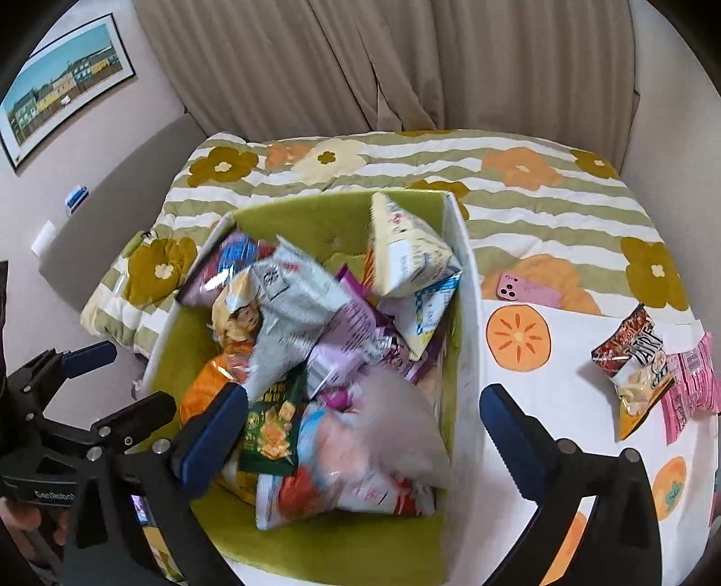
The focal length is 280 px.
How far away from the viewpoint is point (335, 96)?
3.106 feet

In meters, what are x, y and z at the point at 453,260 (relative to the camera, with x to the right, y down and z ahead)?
(0.065, -0.035, 0.193)

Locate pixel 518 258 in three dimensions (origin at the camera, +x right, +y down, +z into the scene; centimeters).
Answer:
(33.7, -11.1, 53.0)

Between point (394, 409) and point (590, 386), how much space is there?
0.720 feet

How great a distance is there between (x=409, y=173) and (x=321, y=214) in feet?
2.069

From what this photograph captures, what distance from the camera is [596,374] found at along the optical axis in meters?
0.214

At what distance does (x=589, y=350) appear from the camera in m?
0.231

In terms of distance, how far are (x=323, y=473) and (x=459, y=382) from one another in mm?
104

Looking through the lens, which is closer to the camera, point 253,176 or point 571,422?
point 571,422

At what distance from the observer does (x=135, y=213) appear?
0.775m

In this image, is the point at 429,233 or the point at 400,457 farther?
the point at 429,233

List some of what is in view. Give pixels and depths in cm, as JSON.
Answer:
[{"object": "pink phone", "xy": [525, 288], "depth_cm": 49.6}, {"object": "silver corn-chip bag", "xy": [288, 306], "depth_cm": 17.4}, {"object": "pale pink translucent pack", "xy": [396, 419], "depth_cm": 17.3}]

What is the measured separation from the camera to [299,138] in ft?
3.623

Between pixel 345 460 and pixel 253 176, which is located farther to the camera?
pixel 253 176

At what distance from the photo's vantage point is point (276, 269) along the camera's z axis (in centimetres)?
17.2

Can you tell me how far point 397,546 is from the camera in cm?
12.5

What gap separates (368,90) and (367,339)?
112.7 centimetres

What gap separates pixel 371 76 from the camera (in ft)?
2.673
